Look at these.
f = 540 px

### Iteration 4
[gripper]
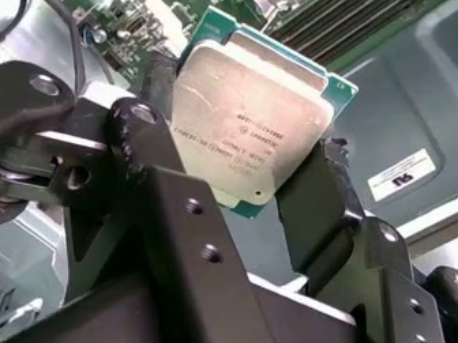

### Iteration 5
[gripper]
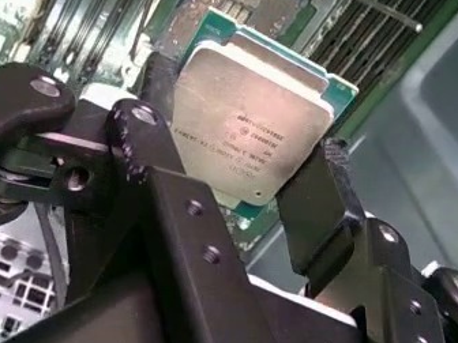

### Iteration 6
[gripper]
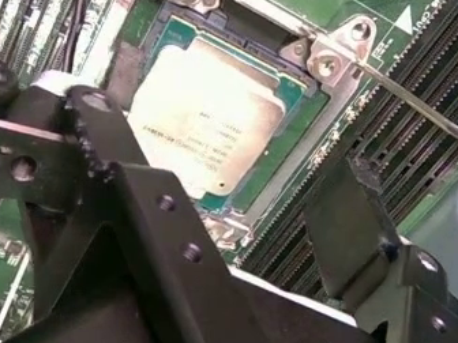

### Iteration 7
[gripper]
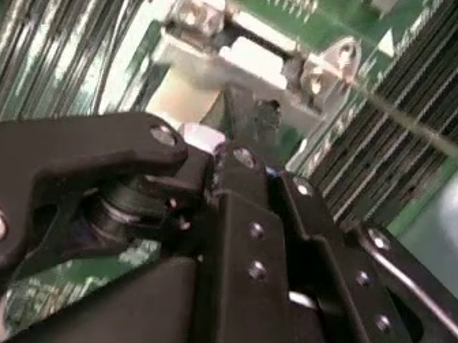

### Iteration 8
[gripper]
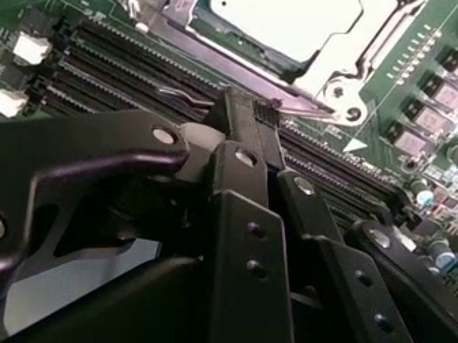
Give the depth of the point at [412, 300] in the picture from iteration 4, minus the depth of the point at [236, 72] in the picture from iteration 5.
-36 mm
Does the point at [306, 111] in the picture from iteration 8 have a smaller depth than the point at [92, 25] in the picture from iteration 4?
yes
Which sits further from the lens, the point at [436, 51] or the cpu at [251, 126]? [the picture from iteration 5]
the point at [436, 51]
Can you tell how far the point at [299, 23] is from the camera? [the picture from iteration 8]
about 171 mm
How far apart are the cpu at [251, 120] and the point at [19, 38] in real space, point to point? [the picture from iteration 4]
about 248 mm
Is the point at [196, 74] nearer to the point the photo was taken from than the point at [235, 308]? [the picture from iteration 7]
no
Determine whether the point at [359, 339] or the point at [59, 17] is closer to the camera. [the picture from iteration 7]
the point at [359, 339]
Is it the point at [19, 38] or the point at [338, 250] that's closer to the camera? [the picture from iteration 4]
the point at [338, 250]
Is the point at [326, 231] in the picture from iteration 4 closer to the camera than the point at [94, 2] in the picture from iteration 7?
yes
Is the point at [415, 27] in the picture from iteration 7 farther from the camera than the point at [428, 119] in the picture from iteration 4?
no
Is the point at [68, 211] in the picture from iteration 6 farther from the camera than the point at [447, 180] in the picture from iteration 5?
no
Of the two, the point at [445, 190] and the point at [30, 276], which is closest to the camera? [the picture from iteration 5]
the point at [445, 190]
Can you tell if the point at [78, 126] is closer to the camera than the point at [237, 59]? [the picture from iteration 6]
yes
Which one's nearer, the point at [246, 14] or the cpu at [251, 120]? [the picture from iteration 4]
the cpu at [251, 120]
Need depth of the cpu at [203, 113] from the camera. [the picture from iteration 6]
about 160 mm
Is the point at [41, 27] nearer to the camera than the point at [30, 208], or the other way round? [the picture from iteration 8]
the point at [30, 208]
